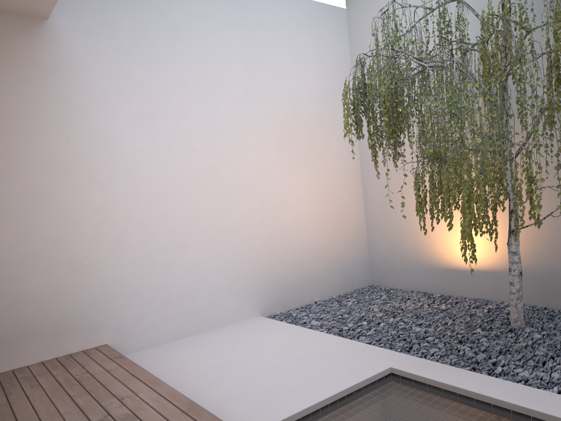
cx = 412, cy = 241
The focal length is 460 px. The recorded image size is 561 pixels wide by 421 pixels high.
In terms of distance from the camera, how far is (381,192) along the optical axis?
5291 mm

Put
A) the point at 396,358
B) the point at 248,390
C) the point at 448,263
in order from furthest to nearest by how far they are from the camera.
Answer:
the point at 448,263 > the point at 396,358 > the point at 248,390

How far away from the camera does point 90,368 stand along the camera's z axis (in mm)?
3121

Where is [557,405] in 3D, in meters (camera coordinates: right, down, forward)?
(0.75, 0.81, 2.29)

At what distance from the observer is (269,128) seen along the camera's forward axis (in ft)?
15.1

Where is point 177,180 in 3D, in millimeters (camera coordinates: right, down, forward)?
(-2032, -531, 4006)

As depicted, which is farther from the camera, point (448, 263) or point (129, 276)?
point (448, 263)

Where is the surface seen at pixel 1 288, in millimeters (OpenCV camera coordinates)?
(-2831, 326, 3200)

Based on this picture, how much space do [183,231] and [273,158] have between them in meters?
1.13

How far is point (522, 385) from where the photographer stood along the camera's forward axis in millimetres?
2547

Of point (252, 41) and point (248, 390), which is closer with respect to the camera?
point (248, 390)

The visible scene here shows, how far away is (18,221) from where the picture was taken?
325 cm

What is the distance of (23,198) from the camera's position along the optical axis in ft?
10.7

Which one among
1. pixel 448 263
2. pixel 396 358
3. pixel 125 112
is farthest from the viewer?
pixel 448 263

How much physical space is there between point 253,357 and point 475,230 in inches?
76.4

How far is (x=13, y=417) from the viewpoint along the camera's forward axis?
8.02ft

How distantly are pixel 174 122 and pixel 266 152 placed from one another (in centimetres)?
88

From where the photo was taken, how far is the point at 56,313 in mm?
3423

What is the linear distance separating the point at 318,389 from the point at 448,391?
77cm

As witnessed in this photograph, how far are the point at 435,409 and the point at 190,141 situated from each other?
3.20 meters

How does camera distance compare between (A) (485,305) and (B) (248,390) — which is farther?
(A) (485,305)

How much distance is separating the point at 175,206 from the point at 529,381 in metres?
3.25

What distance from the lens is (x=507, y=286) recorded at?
428 centimetres
